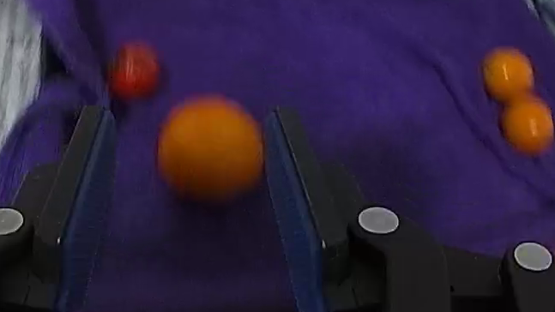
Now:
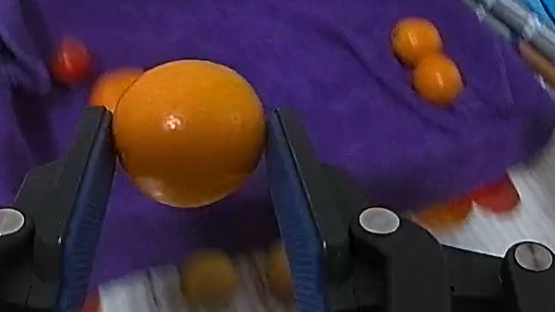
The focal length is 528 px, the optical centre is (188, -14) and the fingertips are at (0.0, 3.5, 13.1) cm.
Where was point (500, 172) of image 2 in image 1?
out of view
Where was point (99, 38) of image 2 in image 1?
[165, 41]
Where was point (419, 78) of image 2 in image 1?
[510, 121]
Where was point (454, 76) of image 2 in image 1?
[547, 125]
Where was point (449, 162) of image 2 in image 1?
[526, 221]
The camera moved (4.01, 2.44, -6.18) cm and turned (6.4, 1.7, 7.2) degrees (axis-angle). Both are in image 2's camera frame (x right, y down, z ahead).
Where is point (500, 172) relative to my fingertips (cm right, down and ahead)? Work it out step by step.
Match in image 1: out of view, so can't triangulate
Estimated depth ≈ 25.6 cm
Right of the camera ≈ 18.3 cm
Down from the camera ≈ 10.9 cm
Offset = (right, down, depth) − fingertips = (18.3, 10.9, 25.6) − (0.0, 3.5, 13.1) = (18.3, 7.4, 12.5) cm
Between the fingers? no
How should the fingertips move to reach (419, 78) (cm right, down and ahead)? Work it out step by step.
Match in image 1: (510, 121)
Lens distortion: too large to triangulate
Estimated depth ≈ 31.0 cm
Right of the camera ≈ 14.7 cm
Down from the camera ≈ 5.9 cm
Offset = (right, down, depth) − fingertips = (14.7, 5.9, 31.0) − (0.0, 3.5, 13.1) = (14.7, 2.4, 17.9) cm
Between the fingers? no
